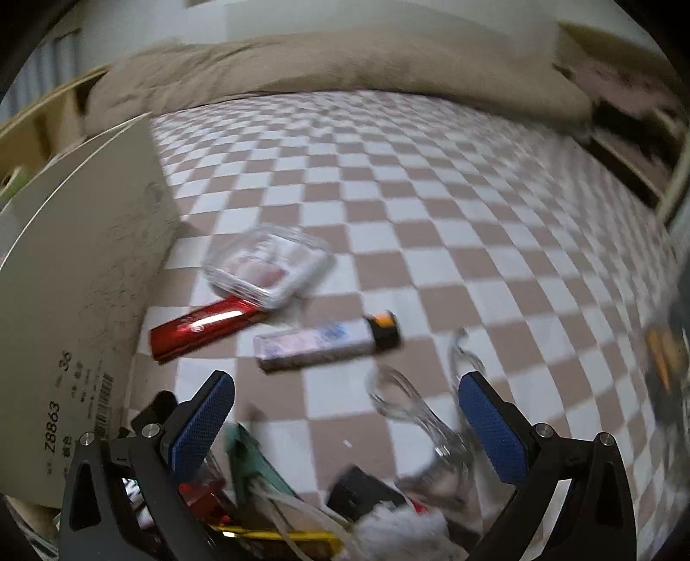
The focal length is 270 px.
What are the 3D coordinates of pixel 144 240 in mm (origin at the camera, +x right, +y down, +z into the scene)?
(-162, -45, 163)

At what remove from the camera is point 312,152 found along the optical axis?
312mm

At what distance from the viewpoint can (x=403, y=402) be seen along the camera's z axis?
13.1 centimetres

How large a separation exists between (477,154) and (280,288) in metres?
0.40

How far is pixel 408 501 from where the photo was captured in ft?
0.30

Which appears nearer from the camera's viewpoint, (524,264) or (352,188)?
(524,264)

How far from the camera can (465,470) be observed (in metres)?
0.11

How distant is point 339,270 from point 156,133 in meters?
0.64

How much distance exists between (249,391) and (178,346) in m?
0.05

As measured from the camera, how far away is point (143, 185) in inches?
5.97

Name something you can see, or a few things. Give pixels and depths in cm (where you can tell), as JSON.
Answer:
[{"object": "beige quilt", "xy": [345, 65]}, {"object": "cardboard box", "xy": [86, 268]}, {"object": "shiny red pack", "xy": [203, 326], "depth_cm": 14.2}, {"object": "clear plastic case", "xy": [268, 263]}]

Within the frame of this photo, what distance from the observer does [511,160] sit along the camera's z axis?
36.5cm

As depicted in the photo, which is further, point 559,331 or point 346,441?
point 559,331

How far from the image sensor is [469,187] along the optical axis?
0.28m

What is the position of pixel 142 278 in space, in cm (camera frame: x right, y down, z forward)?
(-16.1, -1.4, 16.2)

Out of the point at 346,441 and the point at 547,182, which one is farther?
the point at 547,182

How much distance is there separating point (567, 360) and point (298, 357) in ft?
0.62

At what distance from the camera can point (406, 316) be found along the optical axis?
16.4 cm
